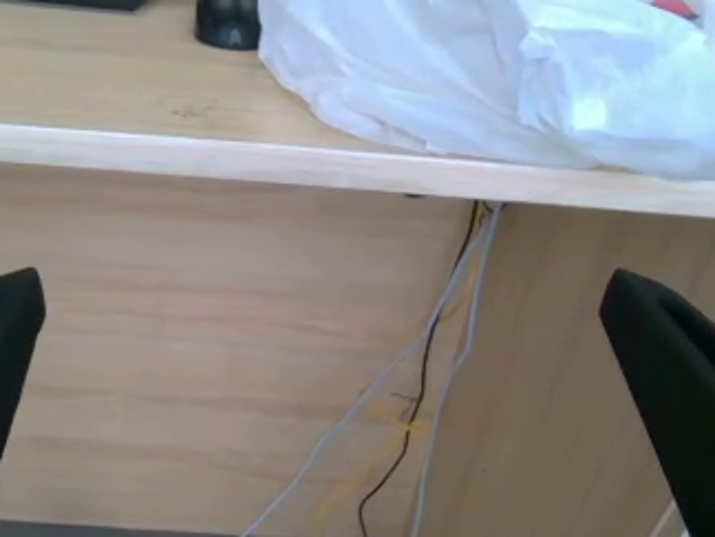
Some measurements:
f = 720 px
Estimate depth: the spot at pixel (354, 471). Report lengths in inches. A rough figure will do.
44

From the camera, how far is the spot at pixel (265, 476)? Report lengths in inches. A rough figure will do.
44

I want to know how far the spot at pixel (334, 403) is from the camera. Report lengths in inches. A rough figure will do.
41

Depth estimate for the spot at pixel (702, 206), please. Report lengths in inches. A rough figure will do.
15

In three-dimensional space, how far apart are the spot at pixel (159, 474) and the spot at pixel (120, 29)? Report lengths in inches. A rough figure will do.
32

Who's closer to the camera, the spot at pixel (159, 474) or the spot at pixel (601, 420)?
spot at pixel (601, 420)

